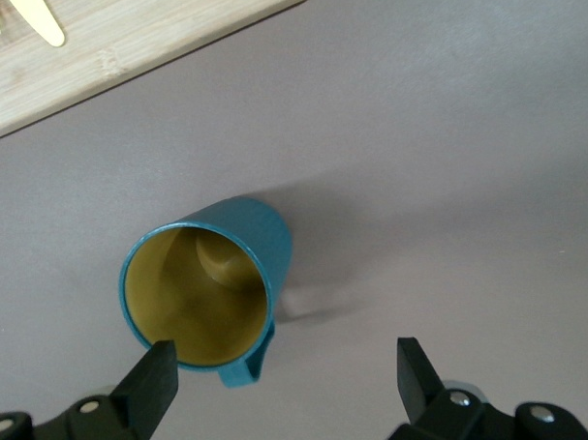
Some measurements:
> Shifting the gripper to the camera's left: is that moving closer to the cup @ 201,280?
yes
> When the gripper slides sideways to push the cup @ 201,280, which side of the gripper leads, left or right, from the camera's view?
left
